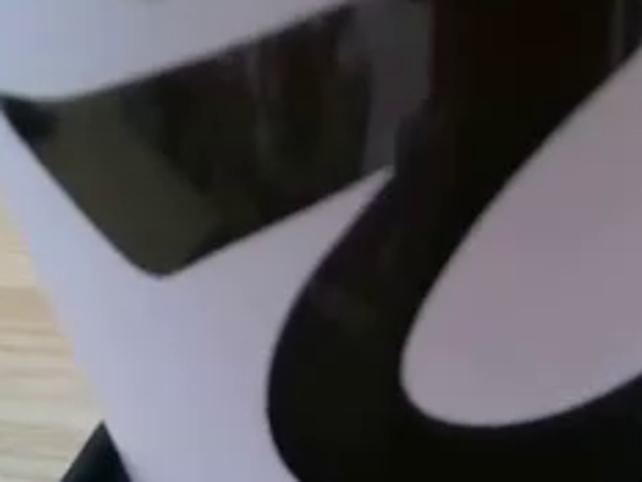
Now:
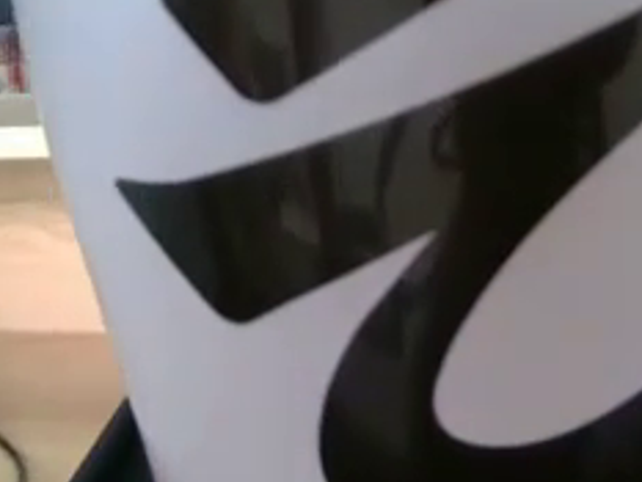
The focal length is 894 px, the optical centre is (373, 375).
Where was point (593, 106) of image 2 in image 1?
on the gripper
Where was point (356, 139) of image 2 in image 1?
moved
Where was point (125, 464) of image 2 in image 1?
on the gripper
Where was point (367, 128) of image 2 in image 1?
moved
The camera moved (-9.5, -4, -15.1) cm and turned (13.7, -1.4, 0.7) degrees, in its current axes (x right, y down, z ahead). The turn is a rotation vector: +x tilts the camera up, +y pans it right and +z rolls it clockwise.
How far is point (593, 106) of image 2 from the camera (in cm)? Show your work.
In image 1: it moves with the camera, so can't triangulate
Depth ≈ 4.8 cm
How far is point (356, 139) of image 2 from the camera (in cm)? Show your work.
In image 1: it moved, so can't triangulate
Depth ≈ 5.0 cm
